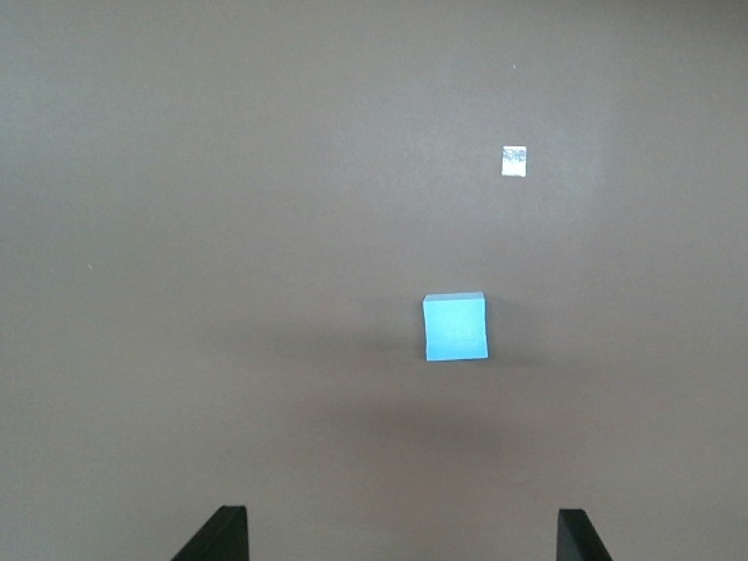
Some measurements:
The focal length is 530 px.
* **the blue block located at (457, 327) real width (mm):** 62
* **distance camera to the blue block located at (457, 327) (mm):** 521
